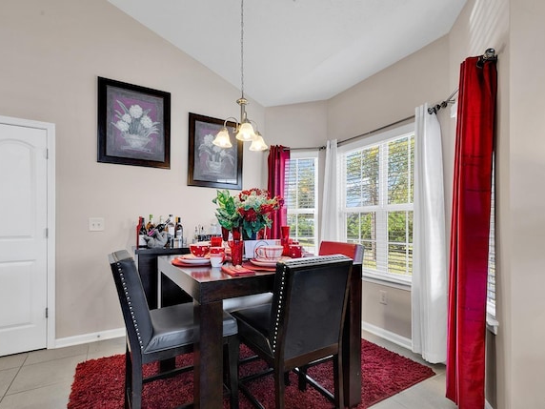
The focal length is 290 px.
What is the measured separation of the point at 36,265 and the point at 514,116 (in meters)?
3.71

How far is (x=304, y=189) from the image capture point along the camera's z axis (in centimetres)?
387

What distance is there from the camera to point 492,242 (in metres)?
1.84

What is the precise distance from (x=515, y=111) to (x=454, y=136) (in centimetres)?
78

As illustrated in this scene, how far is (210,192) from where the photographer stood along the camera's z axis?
350 centimetres

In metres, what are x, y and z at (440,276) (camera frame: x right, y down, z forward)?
(1.36, 0.58, 2.33)

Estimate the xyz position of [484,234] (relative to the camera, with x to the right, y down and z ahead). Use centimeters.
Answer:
(123, 17, 168)

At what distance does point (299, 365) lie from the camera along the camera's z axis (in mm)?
1515

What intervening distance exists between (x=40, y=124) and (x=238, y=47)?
2.05 m

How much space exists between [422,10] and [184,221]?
2.95 metres

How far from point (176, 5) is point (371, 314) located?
3.70m

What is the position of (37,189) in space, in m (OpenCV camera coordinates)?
(-2.13, -0.14, 2.58)

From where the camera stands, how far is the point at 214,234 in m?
3.34

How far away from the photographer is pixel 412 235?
280 cm

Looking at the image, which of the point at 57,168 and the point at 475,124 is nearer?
the point at 475,124

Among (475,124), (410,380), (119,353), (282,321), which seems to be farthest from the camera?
(119,353)

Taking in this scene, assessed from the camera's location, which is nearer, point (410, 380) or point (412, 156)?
point (410, 380)

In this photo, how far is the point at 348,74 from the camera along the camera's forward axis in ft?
10.4

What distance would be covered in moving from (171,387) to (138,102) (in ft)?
8.80

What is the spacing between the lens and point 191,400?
1869 mm

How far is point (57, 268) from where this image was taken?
2.66 metres

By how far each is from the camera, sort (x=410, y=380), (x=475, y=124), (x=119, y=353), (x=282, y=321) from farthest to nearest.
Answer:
(x=119, y=353), (x=410, y=380), (x=475, y=124), (x=282, y=321)

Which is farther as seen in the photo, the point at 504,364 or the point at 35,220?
the point at 35,220
